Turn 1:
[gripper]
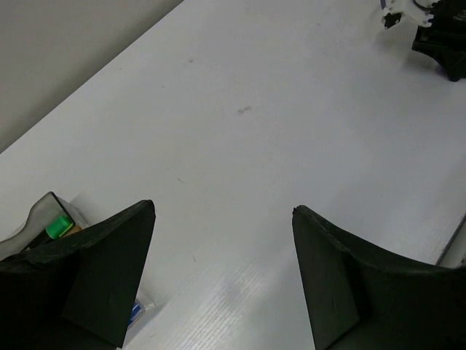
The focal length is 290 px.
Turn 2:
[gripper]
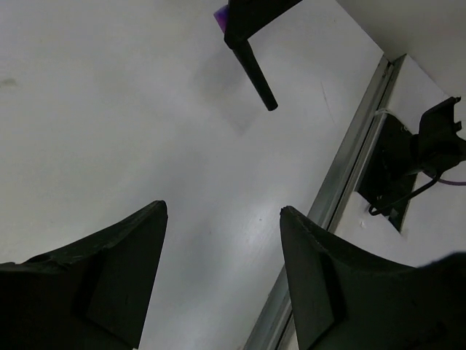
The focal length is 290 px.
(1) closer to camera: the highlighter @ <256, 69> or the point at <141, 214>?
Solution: The point at <141, 214>
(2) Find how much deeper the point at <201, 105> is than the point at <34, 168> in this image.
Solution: 100 millimeters
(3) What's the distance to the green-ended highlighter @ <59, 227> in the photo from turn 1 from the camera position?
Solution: 454 millimeters
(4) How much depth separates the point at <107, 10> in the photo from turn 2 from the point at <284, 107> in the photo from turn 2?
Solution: 89 millimeters
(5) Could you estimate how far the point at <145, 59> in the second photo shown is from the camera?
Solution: 364 millimeters
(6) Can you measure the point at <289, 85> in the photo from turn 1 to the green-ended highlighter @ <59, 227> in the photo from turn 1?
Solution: 470 millimeters
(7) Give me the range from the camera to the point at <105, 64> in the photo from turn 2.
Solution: 340 millimeters
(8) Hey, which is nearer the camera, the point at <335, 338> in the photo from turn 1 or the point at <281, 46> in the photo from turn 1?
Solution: The point at <335, 338> in the photo from turn 1
